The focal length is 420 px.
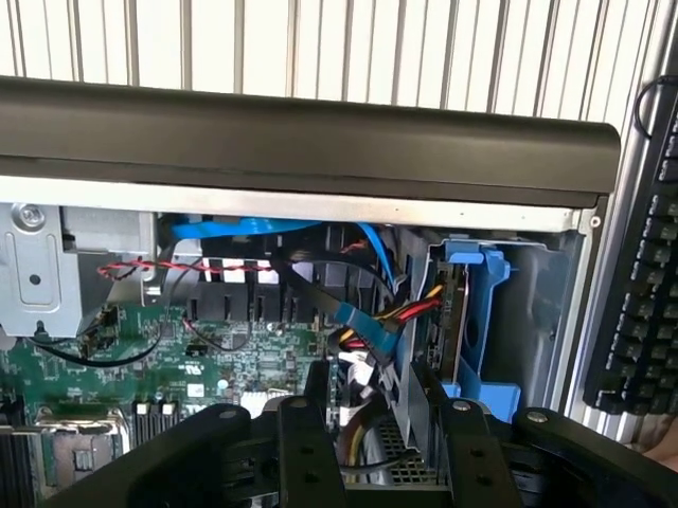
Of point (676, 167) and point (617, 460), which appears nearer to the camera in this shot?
point (617, 460)

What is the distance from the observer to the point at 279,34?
318 mm

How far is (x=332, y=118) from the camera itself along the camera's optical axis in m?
0.17

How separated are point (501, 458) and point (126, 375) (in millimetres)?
344

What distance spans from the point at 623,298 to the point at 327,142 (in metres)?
0.33

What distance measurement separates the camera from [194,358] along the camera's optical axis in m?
0.35

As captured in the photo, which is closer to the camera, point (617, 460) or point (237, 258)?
point (617, 460)

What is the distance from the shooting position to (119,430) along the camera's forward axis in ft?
1.17

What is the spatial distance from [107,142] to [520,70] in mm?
314

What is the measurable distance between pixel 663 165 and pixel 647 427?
27.1 centimetres

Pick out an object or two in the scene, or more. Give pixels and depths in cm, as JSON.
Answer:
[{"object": "keyboard", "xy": [640, 276], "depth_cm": 35.1}]

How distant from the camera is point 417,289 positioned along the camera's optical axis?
212 mm

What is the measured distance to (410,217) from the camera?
0.18 metres

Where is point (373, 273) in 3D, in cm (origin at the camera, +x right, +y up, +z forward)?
(2.1, -0.9, 24.7)

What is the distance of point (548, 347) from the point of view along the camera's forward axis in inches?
8.52

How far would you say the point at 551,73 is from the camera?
1.107ft

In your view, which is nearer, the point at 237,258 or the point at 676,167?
the point at 237,258

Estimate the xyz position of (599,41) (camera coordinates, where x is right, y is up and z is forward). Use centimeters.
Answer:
(21.1, 17.6, 33.4)
